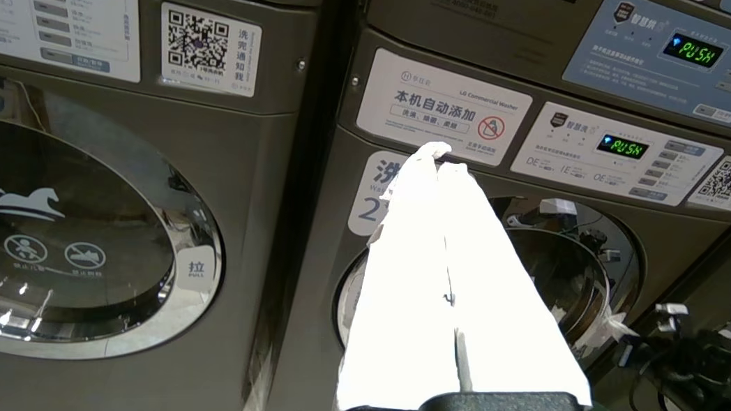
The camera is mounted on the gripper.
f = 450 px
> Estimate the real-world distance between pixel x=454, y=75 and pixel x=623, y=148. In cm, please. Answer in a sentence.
In the real scene, pixel x=454, y=75 and pixel x=623, y=148 are separated by 24.8 centimeters, point to point.
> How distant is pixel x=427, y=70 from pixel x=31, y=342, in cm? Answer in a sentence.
In the real scene, pixel x=31, y=342 and pixel x=427, y=70 are separated by 86.1 centimeters, point to point.
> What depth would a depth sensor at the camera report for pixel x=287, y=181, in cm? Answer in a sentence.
The camera depth at pixel x=287, y=181 is 67.5 centimeters.
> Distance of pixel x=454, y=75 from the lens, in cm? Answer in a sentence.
Pixel x=454, y=75 appears at a camera distance of 50.0 centimeters.
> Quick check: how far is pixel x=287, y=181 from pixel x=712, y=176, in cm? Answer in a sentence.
Between pixel x=287, y=181 and pixel x=712, y=176, the distance is 60.6 centimeters.
